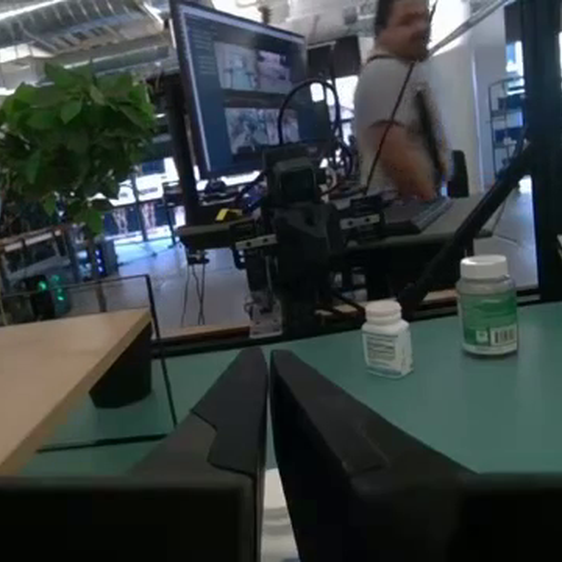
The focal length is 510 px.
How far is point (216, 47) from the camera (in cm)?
123.9
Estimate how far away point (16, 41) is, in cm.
396.4
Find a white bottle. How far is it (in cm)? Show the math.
Pixel: (384, 328)
Opposite edges: (387, 300), (387, 377)
Span in the image = 377 - 300 = 77 px
Real span ~ 9.2 cm
Distance = focal length * real span / span in the image = 510 * 9.2 / 77 = 60.9 cm
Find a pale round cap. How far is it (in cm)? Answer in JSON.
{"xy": [483, 267], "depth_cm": 57.9}
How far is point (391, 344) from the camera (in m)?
0.584
